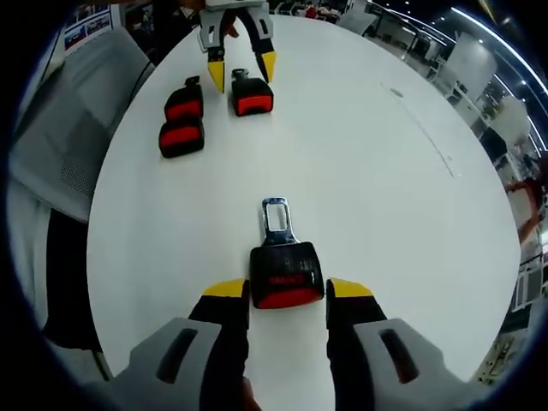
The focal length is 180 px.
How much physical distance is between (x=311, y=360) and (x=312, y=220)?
4.95 inches

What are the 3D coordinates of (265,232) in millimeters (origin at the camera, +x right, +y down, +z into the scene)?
(-12, 22, 151)

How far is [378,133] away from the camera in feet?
0.81

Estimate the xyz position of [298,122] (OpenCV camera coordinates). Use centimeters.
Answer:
(2.6, -11.2, 22.6)

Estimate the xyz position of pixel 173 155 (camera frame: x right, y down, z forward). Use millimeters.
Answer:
(-117, -56, 172)

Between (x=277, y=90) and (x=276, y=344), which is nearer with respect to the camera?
(x=276, y=344)

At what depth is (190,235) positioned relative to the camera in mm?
142

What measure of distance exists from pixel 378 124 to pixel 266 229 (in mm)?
269

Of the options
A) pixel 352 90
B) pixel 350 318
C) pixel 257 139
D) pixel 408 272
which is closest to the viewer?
pixel 350 318

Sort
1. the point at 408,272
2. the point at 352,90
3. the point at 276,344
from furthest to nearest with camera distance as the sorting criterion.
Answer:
the point at 352,90 > the point at 408,272 > the point at 276,344

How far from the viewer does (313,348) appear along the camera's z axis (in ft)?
0.36

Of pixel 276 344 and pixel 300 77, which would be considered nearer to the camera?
pixel 276 344

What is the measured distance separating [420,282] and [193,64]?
1.927 feet

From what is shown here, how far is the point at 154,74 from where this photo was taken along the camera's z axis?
28.5 cm

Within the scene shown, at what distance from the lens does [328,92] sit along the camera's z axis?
0.938 feet

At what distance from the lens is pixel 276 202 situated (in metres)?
0.16

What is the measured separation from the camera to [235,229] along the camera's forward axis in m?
0.15

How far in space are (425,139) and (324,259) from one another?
0.37m

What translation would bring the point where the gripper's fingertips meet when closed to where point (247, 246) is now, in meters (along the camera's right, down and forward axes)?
(-0.030, -0.029, 0.019)

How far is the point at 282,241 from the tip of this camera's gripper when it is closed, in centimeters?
3.7

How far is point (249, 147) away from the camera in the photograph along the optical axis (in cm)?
19.3

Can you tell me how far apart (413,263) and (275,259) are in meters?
0.15

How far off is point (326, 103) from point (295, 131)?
110mm

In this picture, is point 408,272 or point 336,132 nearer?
point 408,272

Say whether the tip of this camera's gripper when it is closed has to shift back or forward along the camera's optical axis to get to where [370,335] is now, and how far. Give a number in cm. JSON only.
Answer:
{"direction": "back", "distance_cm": 7.6}

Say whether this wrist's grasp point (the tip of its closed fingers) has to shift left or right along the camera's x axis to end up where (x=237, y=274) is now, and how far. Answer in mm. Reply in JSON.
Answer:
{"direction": "left", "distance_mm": 37}

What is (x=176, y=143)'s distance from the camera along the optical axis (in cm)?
16.3
